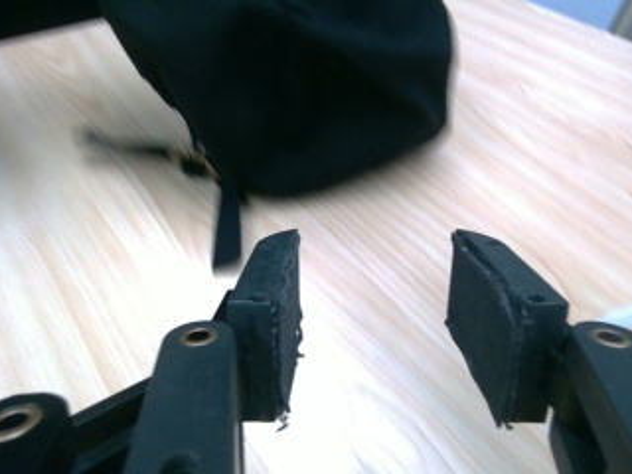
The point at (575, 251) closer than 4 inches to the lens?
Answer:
nope
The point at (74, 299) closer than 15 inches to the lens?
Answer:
yep
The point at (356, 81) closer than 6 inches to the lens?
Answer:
nope
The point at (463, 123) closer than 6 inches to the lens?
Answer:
nope
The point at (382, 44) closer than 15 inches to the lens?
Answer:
yep
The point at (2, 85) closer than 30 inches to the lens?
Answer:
yep
